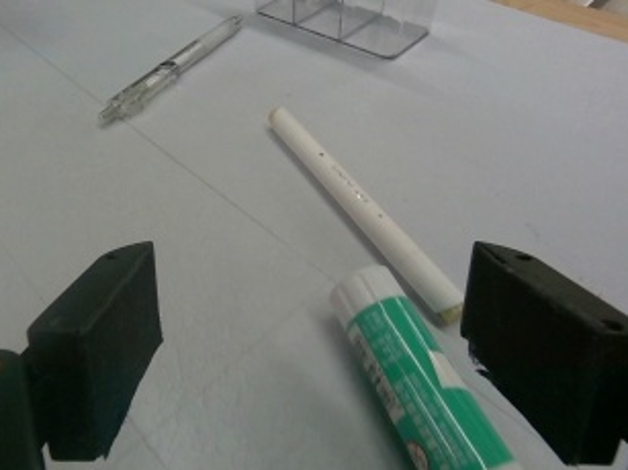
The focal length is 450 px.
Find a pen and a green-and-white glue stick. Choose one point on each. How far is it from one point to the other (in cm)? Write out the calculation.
Pen: at (125, 105), depth ≈ 26.2 cm
Green-and-white glue stick: at (463, 460), depth ≈ 12.0 cm
Gap in the image plane ≈ 19.7 cm
Depth gap = 26.2 - 12.0 = 14.2 cm
Total distance = sqrt(gap in the image plane^2 + depth gap^2) = sqrt(19.7^2 + 14.2^2) = 24.3 cm
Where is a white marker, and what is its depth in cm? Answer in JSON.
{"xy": [408, 260], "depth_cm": 18.1}
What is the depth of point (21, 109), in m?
0.272
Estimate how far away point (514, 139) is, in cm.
24.3
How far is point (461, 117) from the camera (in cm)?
25.6
